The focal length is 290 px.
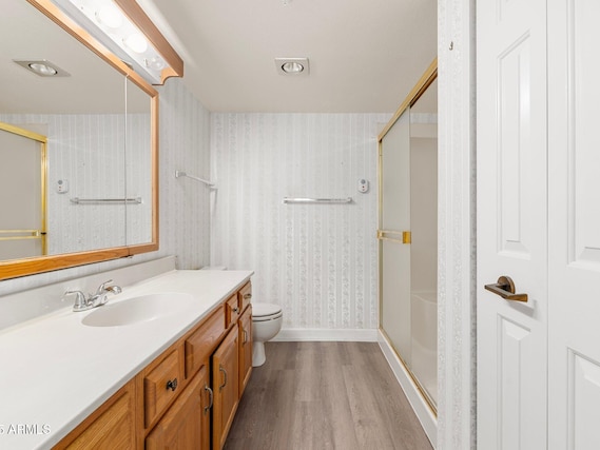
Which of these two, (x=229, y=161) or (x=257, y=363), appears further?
(x=229, y=161)

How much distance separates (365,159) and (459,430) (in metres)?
2.28

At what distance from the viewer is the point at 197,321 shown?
3.49ft

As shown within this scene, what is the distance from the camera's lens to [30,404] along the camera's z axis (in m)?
0.57

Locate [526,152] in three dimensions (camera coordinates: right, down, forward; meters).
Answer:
(0.61, -0.19, 0.76)

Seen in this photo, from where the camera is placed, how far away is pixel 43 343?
2.84 feet

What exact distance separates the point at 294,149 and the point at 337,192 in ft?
1.96

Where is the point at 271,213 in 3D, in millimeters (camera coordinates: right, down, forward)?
(-275, -114, 2901)

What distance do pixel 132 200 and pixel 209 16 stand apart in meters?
1.07

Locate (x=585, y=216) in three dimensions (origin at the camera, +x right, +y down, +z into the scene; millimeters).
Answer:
(607, -18, 599)

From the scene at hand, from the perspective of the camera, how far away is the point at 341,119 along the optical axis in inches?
113

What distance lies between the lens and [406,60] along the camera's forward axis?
1938mm

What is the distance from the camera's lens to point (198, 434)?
1.12 m

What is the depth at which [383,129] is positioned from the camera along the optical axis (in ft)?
8.82

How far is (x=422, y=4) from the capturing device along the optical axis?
4.75ft

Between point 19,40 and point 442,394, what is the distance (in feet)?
6.79

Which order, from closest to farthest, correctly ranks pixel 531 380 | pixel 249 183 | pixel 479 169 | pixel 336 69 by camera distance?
pixel 531 380
pixel 479 169
pixel 336 69
pixel 249 183

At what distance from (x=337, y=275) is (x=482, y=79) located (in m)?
2.18

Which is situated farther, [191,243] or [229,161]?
[229,161]

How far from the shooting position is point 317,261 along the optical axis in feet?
9.49

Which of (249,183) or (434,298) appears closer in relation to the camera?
(434,298)

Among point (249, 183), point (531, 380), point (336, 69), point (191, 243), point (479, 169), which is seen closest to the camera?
point (531, 380)

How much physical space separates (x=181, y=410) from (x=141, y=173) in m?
1.30
